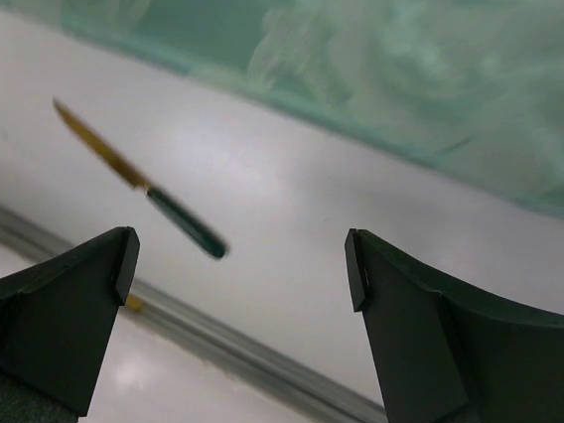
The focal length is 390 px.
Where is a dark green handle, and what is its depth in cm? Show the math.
Position in the image: (199, 231)
Opposite edges: (150, 188), (223, 254)
Size in pixels = √((223 - 150)² + (254 - 188)²) = 98 px
True size ≈ 8.1 cm
Distance = focal length × true size / size in pixels = 390 × 8.1 / 98 = 32.2 cm
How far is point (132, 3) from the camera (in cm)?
27.0
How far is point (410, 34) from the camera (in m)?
0.218
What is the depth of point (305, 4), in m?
0.233
